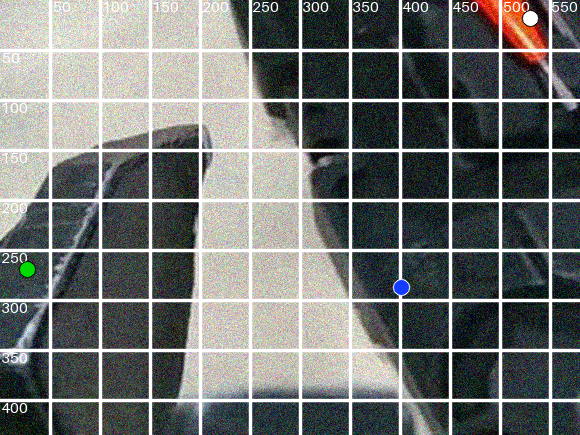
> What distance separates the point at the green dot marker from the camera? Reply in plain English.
I'd estimate 3 inches.
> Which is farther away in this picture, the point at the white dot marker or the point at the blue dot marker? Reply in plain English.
The point at the white dot marker is deeper.
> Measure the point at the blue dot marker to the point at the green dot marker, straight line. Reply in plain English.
Straight line: 6 inches.
